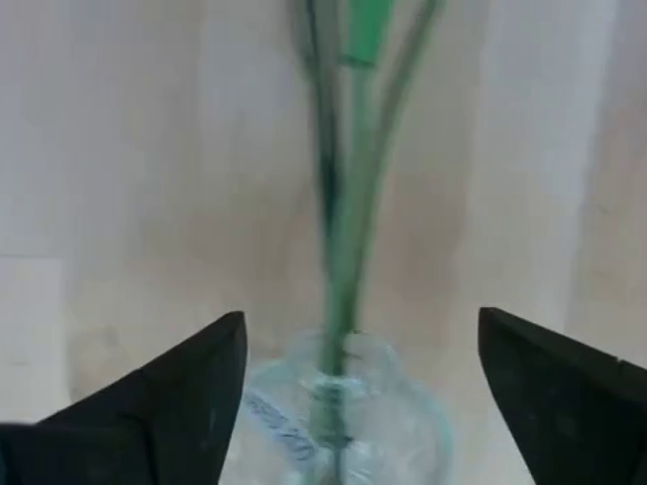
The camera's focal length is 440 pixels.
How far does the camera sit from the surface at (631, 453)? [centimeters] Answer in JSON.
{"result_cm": 6.0}
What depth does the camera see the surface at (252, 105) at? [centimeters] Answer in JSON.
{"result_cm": 14.4}
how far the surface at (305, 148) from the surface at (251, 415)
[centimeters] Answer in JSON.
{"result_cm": 10.2}
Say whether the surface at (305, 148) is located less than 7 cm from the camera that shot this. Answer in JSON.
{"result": false}
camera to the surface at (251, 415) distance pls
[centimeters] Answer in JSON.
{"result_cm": 16.5}
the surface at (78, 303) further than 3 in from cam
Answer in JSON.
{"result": true}
